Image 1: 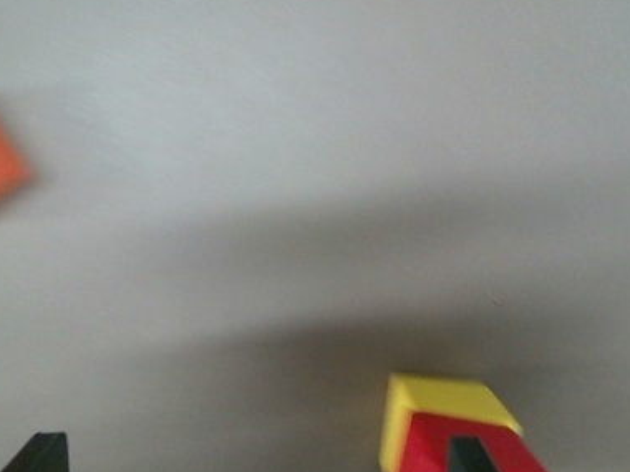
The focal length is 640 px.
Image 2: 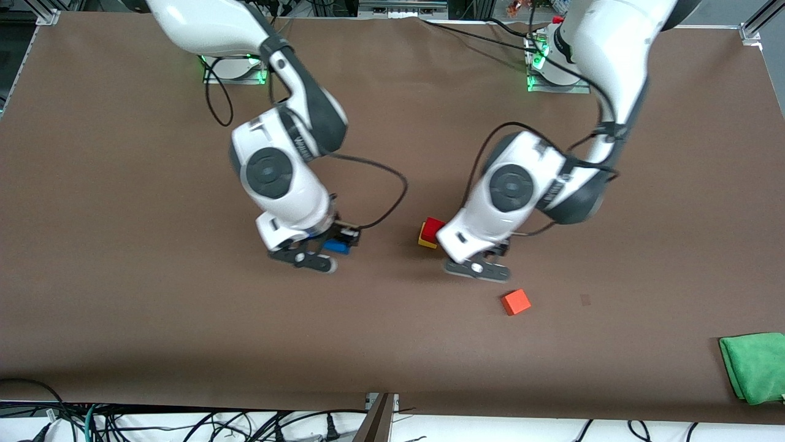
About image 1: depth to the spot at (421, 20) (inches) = 12.2
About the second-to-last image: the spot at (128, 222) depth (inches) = 12.6
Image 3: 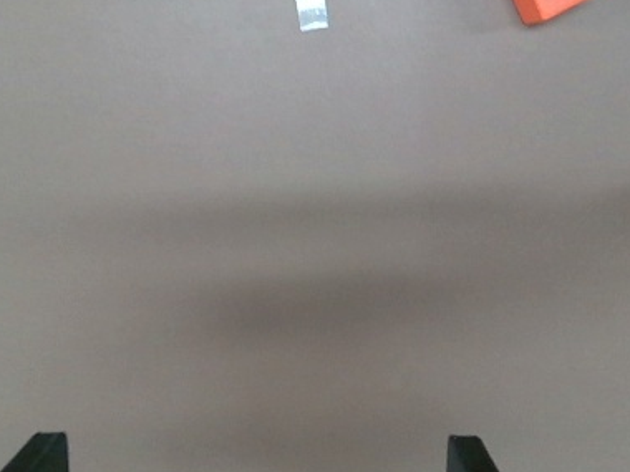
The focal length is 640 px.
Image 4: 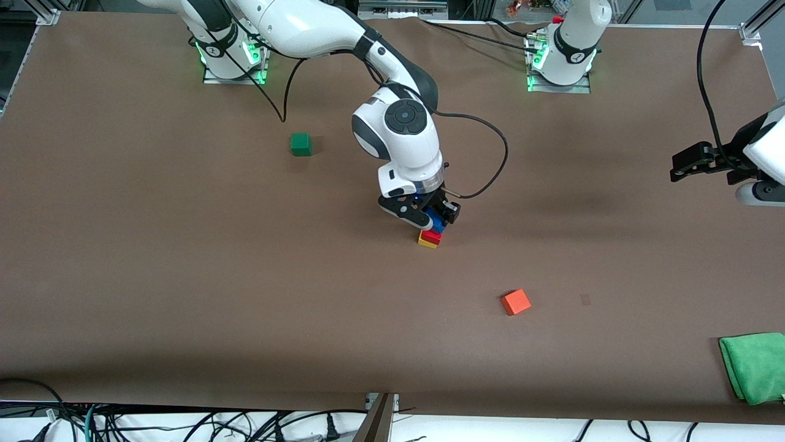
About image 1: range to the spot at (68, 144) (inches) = 12.3
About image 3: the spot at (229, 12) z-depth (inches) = 21.0
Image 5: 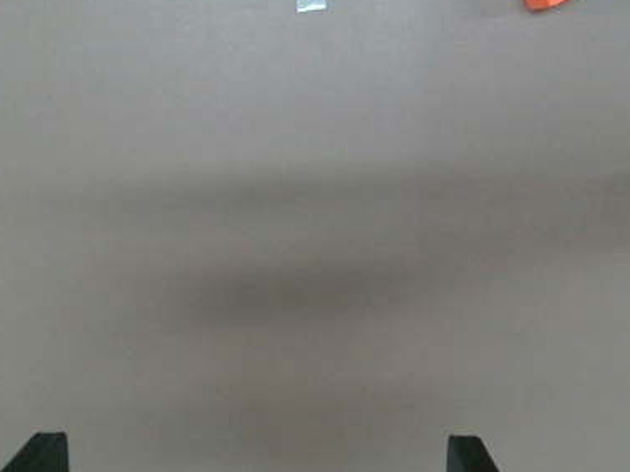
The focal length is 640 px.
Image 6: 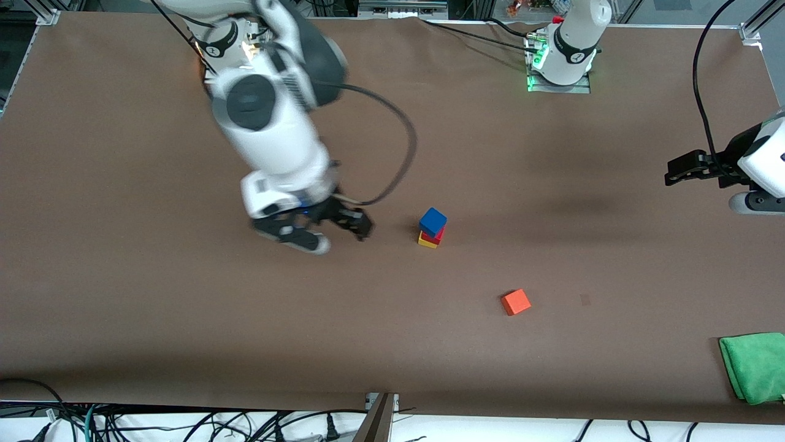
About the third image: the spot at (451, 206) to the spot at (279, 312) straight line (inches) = 7.3
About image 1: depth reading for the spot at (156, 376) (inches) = 13.2
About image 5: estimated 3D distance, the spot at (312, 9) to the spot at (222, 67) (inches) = 3.4
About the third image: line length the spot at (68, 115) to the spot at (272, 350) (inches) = 11.1
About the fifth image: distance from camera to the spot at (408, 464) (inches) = 24.9
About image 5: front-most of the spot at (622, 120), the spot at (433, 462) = spot at (622, 120)
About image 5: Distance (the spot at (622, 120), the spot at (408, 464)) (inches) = 14.7
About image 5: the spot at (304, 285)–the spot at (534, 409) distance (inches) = 10.0
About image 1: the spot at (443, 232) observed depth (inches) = 13.0
